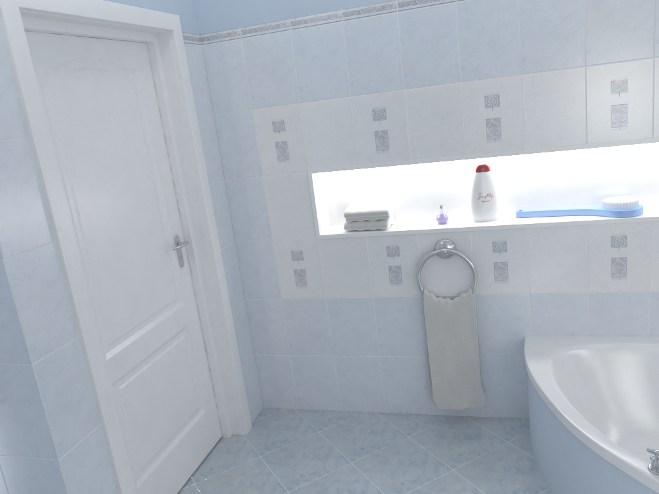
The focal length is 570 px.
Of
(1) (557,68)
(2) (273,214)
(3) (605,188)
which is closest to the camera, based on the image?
(1) (557,68)

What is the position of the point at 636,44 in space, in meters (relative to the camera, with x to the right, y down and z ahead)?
(1.24, -0.82, 2.30)

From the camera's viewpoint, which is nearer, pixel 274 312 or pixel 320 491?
pixel 320 491

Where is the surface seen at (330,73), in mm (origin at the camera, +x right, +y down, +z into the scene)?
(5, -812, 2672)

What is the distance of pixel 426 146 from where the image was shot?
264cm

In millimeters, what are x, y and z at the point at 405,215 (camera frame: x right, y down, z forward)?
(391, -165, 2954)

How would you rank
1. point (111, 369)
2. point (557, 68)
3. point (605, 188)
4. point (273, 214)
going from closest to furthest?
point (111, 369) < point (557, 68) < point (605, 188) < point (273, 214)

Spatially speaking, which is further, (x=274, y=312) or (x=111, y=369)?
(x=274, y=312)

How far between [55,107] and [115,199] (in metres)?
0.43

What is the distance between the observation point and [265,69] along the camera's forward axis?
9.03ft

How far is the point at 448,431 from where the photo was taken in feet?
9.33

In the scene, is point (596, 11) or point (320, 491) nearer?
point (596, 11)

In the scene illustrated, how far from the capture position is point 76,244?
2.08m

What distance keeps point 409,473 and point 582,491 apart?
764mm

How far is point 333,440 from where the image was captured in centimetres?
290

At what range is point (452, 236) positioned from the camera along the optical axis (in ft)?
8.93

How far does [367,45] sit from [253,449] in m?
2.05

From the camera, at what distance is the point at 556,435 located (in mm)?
2198

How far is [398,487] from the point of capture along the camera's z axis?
2490 millimetres

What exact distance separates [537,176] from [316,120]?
109 cm

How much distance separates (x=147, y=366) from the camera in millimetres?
2467

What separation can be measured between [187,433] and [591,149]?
7.59ft

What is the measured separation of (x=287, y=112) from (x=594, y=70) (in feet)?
4.49
